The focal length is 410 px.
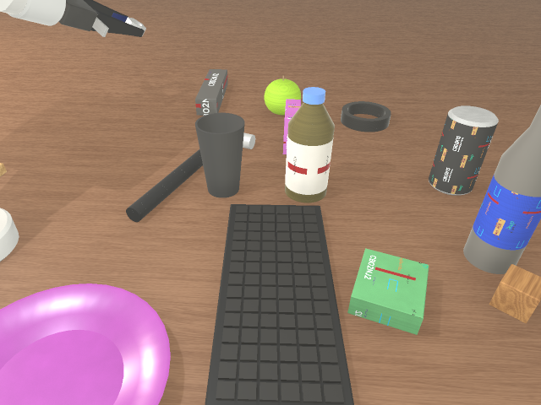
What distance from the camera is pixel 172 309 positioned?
451 mm

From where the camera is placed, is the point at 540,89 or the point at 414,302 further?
the point at 540,89

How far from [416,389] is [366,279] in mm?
117

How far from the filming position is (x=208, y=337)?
0.423 meters

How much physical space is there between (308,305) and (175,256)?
7.29 inches

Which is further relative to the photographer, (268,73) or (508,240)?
(268,73)

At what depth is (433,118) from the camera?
875 millimetres

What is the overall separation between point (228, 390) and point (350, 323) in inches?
6.00

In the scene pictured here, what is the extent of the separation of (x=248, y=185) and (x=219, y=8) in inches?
55.32

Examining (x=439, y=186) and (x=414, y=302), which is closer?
(x=414, y=302)

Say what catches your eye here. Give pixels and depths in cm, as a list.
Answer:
- block (519, 293): 44.0 cm
- box (211, 92): 87.6 cm
- bottle (308, 148): 56.6 cm

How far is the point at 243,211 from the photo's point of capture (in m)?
0.571

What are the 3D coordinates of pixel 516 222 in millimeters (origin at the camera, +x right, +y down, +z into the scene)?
(271, 22, 464)

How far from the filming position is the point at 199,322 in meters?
0.438

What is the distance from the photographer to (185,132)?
31.65 inches

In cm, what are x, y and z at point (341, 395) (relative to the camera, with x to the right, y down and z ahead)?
(6.1, 16.9, 36.1)

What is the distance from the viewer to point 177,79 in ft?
3.426

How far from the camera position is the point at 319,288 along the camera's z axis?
460 millimetres
